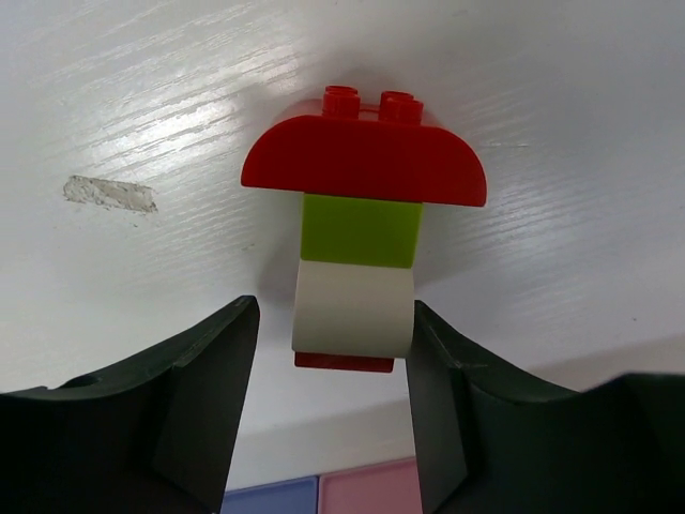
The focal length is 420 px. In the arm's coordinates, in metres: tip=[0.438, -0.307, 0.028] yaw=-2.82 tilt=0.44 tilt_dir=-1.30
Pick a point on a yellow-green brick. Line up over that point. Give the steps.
Yellow-green brick: pixel (346, 230)
Going straight down, the gripper lands at: (325, 308)
Error right in the image ≈ 0.007 m
Error up in the image ≈ 0.039 m
Image right, in the arm's axes = (cos(yaw), sin(yaw)) = (cos(-2.82), sin(-2.82)) = (-0.949, -0.316)
Image up, in the arm's axes = (-sin(yaw), cos(yaw)) = (0.316, -0.949)
Move = error right * image right + error up * image up = 0.007 * (-0.949, -0.316) + 0.039 * (0.316, -0.949) = (0.006, -0.039) m
New position = tip + move = (0.438, -0.307) + (0.006, -0.039) = (0.444, -0.346) m
Length of the move = sqrt(0.006^2 + (-0.039)^2) = 0.039 m
Lined up to begin with (within 0.02 m)? 0.039 >= 0.02, so no
